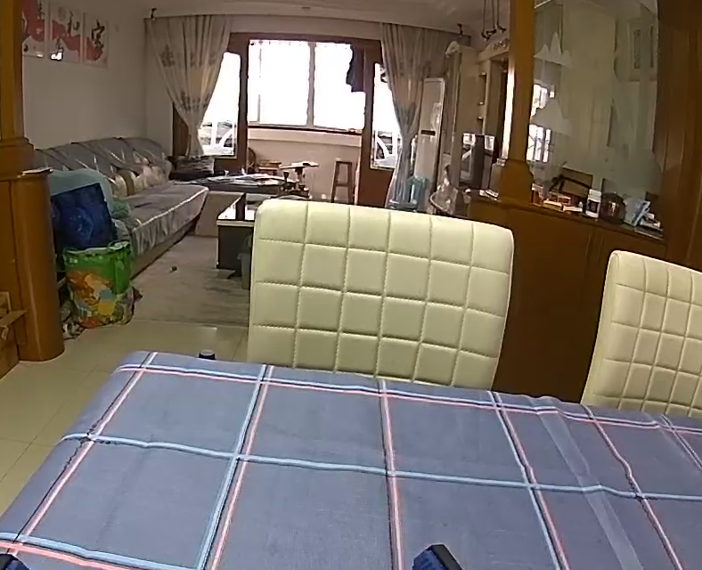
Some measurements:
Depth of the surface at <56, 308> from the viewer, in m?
2.245 m.
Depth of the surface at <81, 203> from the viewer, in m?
2.578 m.
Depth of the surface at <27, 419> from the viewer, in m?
1.724 m.
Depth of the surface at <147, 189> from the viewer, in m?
4.681 m.
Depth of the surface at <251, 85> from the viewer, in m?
5.612 m.
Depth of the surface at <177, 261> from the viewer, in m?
3.826 m.
